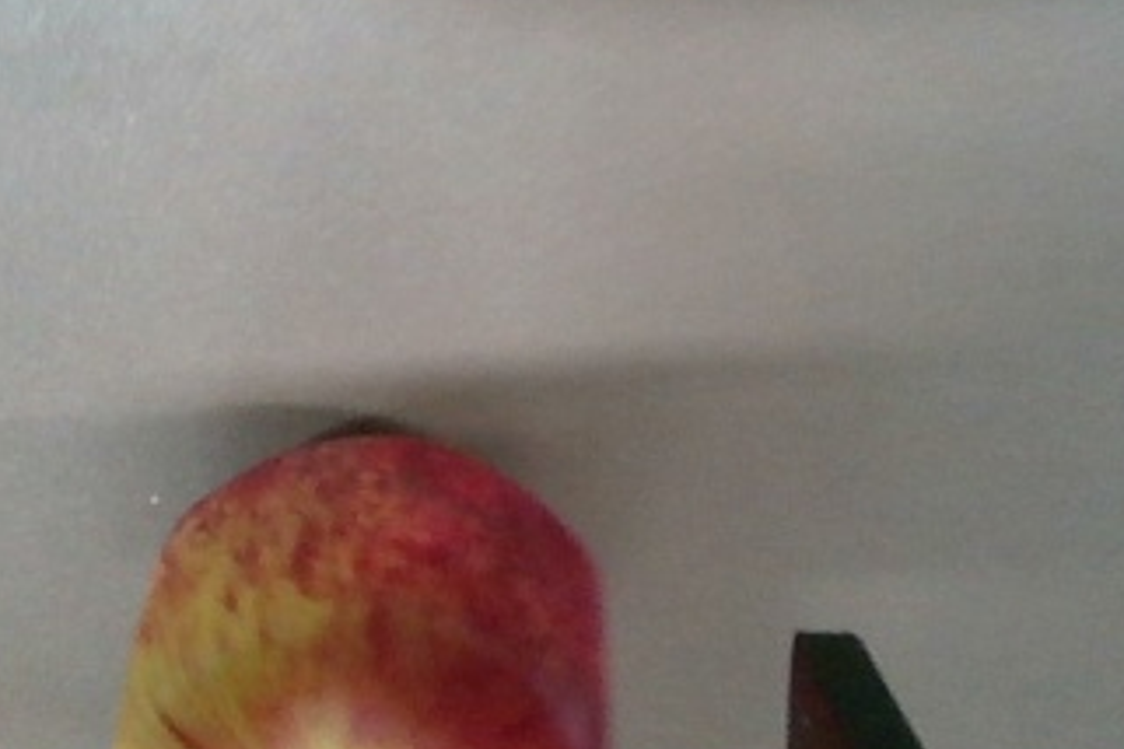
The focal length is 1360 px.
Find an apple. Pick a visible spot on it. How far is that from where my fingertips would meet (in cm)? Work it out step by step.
Where the fingertips would meet: at (388, 706), depth ≈ 16.4 cm
Apple: at (365, 705), depth ≈ 14.7 cm
Ahead = object depth − fingertip depth = 14.7 − 16.4 = -1.7 cm
Right of the fingertips ≈ -0.1 cm
Down from the fingertips ≈ -0.7 cm
Total distance = √(ahead² + right² + down²) = √((-1.7)² + (-0.1)² + (-0.7)²) = 1.8 cm
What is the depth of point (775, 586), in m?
0.21
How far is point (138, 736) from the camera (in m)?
0.16
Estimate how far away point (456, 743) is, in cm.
14.6
